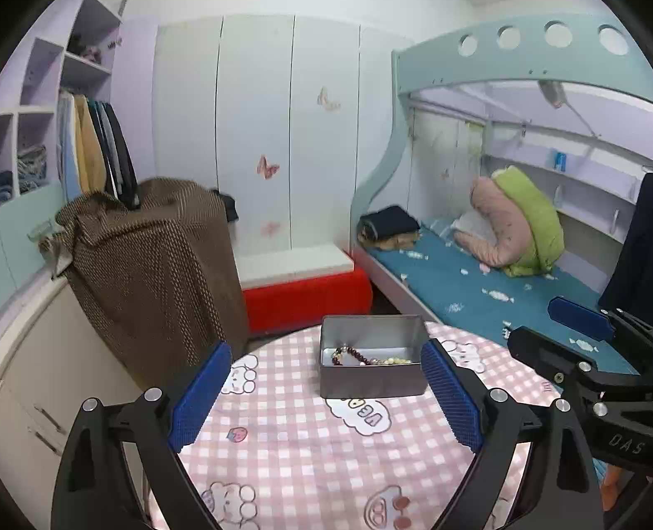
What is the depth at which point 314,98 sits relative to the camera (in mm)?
1223

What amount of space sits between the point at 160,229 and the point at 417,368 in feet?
2.189

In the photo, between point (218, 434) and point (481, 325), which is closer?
point (218, 434)

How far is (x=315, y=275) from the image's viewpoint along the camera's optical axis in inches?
52.49

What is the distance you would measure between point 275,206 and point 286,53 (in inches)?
36.30

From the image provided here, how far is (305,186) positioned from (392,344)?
1230 millimetres

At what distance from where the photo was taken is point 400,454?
22.6 cm

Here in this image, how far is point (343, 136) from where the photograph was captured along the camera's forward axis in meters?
1.372

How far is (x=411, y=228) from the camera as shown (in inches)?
56.59

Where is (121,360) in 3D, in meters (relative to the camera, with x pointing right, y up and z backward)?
(-0.796, -0.362, -0.706)

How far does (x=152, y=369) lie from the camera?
0.738 meters

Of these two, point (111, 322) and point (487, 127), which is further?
point (487, 127)

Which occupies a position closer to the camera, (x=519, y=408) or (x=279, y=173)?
(x=519, y=408)

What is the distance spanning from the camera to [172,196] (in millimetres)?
831

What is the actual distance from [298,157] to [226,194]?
455 mm

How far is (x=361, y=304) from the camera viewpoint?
4.799 ft

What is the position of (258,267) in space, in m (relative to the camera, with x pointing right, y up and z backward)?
(-0.367, -0.013, -1.349)

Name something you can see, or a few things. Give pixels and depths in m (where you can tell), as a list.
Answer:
- red bench [306,293]: 1.304 m
- bed [472,285]: 1.084 m
- dark red bead bracelet [353,353]
- brown dotted cloth [161,268]: 0.602 m
- counter [310,459]: 0.226 m
